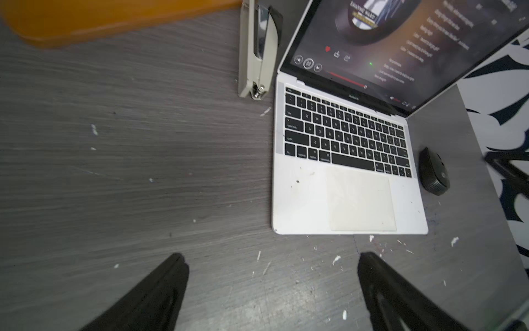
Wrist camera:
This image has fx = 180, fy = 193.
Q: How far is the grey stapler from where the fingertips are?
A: 27.6 cm, roughly.
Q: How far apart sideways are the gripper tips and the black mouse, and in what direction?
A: Should be 31.7 cm to the right.
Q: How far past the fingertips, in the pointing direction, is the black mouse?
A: 24.9 cm in the pointing direction.
